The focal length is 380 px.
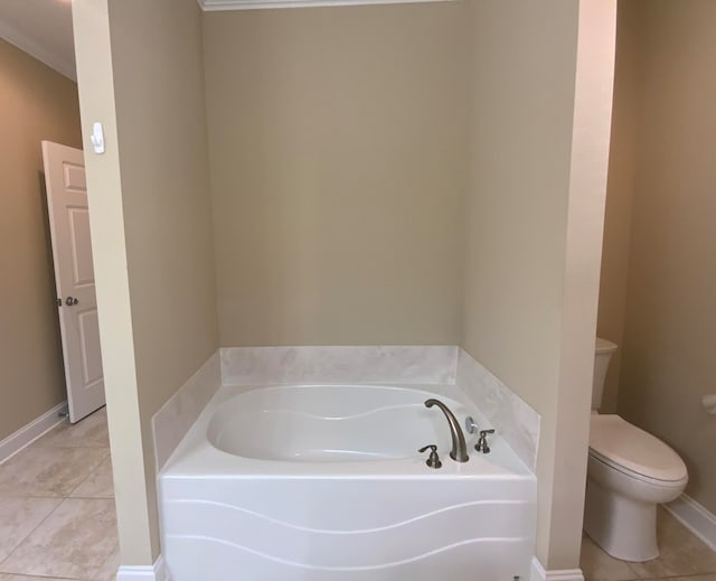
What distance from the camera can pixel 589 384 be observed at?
1239mm

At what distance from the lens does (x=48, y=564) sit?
1532mm

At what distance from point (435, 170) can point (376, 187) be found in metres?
0.33

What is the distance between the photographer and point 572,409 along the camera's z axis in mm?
1244

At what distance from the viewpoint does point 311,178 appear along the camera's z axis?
2.07 meters

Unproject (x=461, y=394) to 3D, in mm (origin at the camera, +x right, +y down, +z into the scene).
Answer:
(560, 563, 2061)

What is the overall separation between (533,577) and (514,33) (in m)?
2.05

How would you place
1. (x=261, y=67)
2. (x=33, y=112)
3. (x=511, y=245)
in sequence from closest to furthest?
(x=511, y=245)
(x=261, y=67)
(x=33, y=112)

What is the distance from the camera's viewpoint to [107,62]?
3.82 ft

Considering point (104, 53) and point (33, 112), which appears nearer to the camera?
point (104, 53)

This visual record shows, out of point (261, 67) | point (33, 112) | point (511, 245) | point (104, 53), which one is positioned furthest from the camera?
point (33, 112)

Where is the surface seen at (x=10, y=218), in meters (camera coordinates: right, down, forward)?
(-2.15, -0.44, 2.36)

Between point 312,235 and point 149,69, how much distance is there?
101 cm

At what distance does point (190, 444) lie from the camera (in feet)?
5.20

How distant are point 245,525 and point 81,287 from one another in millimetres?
2301

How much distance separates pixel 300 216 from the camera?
6.86ft

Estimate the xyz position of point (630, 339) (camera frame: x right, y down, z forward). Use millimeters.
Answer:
(1529, 276, 2139)

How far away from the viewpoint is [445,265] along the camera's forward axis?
2125 millimetres

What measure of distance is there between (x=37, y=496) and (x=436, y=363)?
86.8 inches

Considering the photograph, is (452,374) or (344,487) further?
(452,374)

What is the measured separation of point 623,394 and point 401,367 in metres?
1.29

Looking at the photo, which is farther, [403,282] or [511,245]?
[403,282]

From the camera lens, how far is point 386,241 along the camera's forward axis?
6.91 feet
